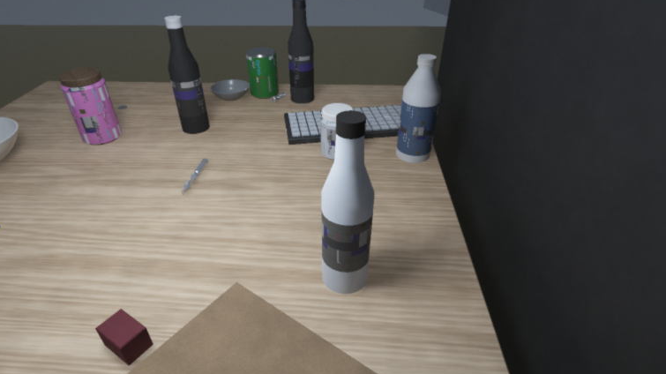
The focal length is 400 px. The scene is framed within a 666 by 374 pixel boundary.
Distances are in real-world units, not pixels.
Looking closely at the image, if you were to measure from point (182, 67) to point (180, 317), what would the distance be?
51.3cm

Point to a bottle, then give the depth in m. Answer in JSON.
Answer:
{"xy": [301, 56], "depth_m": 0.931}

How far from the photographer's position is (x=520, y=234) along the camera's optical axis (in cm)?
55.8

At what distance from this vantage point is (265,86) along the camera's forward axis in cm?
100.1

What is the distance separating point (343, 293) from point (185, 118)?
0.55 m

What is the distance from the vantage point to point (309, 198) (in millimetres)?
674

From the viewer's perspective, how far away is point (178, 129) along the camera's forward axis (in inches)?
34.70

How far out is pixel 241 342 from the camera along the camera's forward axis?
1.362 feet

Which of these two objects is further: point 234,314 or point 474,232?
point 474,232

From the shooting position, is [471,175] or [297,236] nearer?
[297,236]

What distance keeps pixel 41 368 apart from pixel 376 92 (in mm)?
894

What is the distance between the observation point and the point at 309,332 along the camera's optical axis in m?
0.43

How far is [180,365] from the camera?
0.39 meters

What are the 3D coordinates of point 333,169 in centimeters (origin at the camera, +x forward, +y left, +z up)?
(42.8, -0.1, 1.8)

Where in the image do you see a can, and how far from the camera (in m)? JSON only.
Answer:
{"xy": [262, 72], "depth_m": 0.980}

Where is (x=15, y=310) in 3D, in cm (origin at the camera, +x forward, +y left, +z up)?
(47.6, 39.4, -15.4)

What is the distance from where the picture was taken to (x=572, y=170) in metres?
0.44

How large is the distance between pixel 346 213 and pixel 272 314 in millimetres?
142

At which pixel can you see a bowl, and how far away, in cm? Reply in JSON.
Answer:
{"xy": [229, 88], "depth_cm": 105.0}
